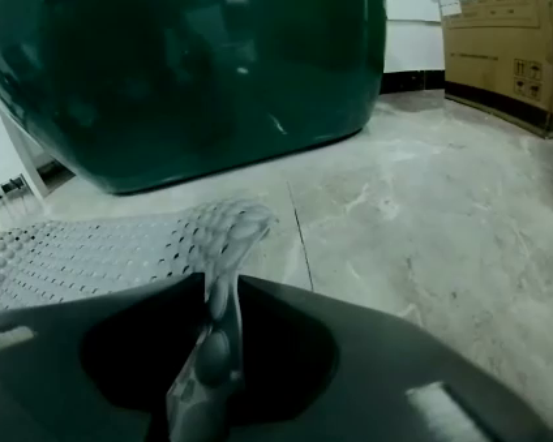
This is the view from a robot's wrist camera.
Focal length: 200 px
Looking at this photo, would you say point (168, 123) is nearer to the camera than point (166, 84)?
=> No.
From this vantage point, how far off is point (249, 11)?
=> 18.4 cm.
Depth of point (94, 103) from the viewer?
=> 20.1 cm.
